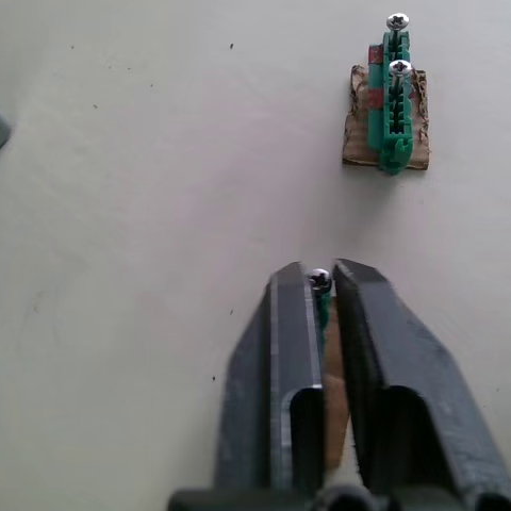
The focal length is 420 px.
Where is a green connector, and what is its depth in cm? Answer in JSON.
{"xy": [390, 117], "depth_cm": 12.5}
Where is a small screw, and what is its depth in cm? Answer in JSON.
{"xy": [399, 68], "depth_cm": 12.5}
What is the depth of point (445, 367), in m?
0.066
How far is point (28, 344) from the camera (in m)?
0.123
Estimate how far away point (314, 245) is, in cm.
12.7
